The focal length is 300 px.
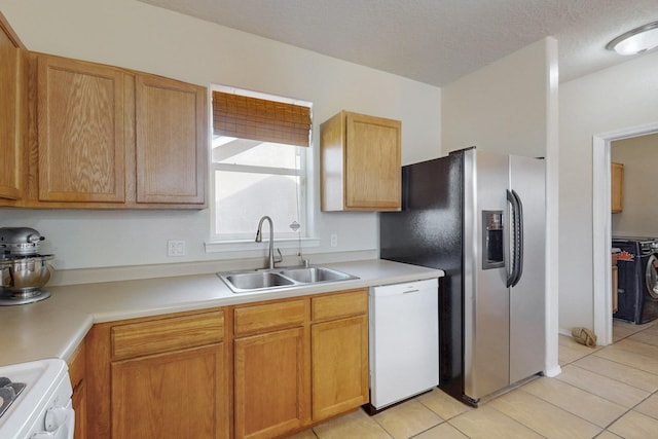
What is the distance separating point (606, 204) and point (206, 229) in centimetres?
358

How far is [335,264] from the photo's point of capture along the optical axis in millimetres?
2529

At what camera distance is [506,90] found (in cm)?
264

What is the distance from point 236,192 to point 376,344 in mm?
1476

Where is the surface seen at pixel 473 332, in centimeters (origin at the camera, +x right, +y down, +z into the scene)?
(96, 75, 202)

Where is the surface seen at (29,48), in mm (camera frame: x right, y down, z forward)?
(-1660, -945, 1688)

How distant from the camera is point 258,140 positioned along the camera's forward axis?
2.32 metres

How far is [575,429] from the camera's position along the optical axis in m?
1.79

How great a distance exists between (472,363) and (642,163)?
165 inches

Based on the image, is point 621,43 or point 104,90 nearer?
point 104,90

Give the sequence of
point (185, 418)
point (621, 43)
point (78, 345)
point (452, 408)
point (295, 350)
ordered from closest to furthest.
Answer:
point (78, 345) < point (185, 418) < point (295, 350) < point (452, 408) < point (621, 43)

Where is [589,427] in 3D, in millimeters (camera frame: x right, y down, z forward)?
(1540, 1227, 1801)

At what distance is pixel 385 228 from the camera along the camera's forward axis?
2.79 metres

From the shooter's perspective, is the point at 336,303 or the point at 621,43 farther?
the point at 621,43

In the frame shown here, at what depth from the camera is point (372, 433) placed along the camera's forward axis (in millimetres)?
1791

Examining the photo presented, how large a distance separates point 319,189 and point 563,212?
2612mm

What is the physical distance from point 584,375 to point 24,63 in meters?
4.05

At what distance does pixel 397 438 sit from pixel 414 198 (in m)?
1.62

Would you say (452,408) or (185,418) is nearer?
(185,418)

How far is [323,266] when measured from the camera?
7.95ft

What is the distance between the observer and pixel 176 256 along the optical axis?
203 centimetres

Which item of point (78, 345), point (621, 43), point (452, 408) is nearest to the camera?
point (78, 345)

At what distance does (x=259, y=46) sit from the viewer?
2312mm
